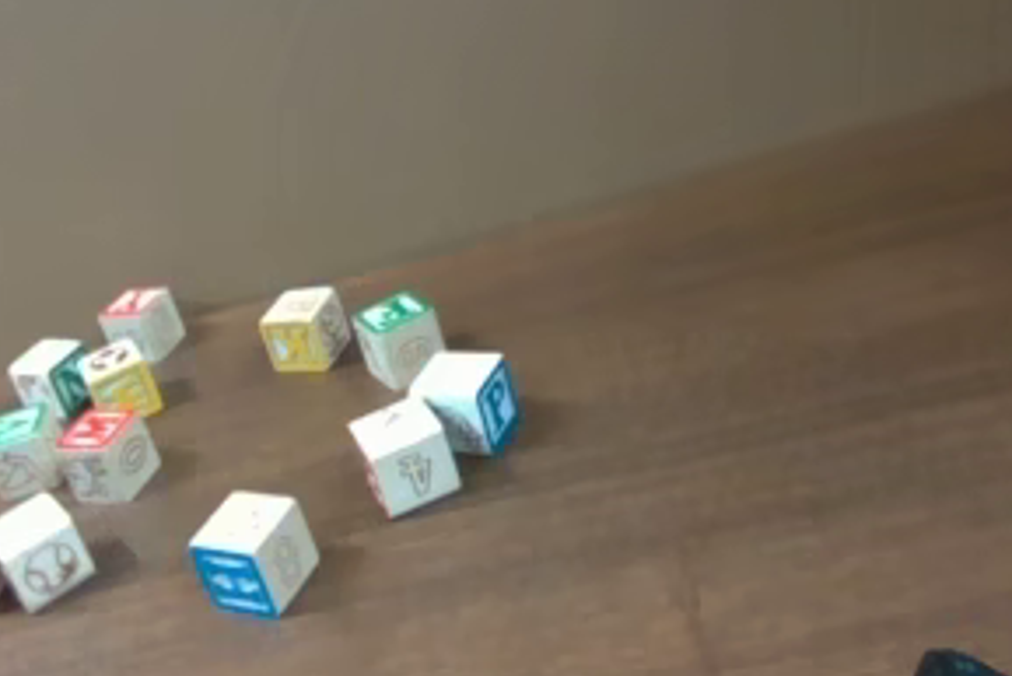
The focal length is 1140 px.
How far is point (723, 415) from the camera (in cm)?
42.3
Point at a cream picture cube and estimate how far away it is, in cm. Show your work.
Position in the image: (33, 537)
Edge pixels: (13, 508), (64, 592)
Span in the image = √((64 − 13)² + (592 − 508)²) = 98 px
Real span ≈ 3.8 cm
Depth = focal length × real span ÷ span in the image = 1140 × 3.8 ÷ 98 = 44.2 cm
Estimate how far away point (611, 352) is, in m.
0.486
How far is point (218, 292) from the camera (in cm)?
64.6
